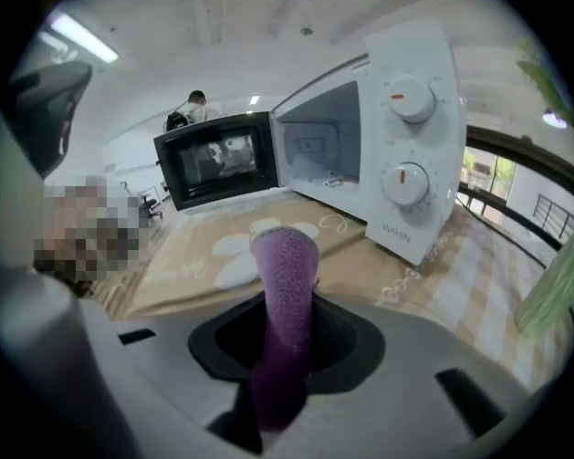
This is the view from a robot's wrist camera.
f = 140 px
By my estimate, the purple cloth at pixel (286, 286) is eighty-two millimetres from the camera.
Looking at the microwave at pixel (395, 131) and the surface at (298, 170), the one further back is the surface at (298, 170).
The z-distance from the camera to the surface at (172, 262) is one hundred eighty-three millimetres.
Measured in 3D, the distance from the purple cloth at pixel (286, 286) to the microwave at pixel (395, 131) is one hundred sixty-one millimetres.
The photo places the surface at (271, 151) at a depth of three hundred seventy-nine millimetres.
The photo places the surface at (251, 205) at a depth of three hundred fifty-four millimetres.
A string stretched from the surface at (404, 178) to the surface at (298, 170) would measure three hundred seventy-six millimetres.
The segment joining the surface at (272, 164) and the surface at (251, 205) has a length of one hundred fifty-three millimetres.
